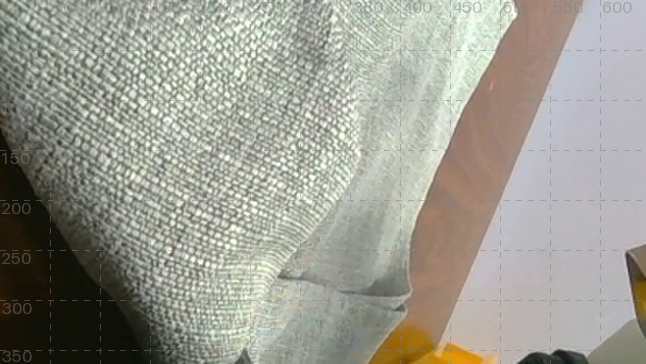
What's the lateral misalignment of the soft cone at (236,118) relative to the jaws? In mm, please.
right: 9 mm
